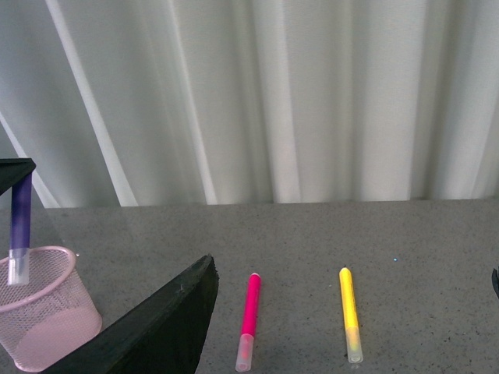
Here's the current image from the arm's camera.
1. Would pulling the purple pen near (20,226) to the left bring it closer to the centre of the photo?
no
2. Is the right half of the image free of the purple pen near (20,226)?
yes
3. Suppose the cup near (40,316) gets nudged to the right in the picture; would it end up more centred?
yes
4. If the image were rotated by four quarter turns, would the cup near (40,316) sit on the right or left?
left
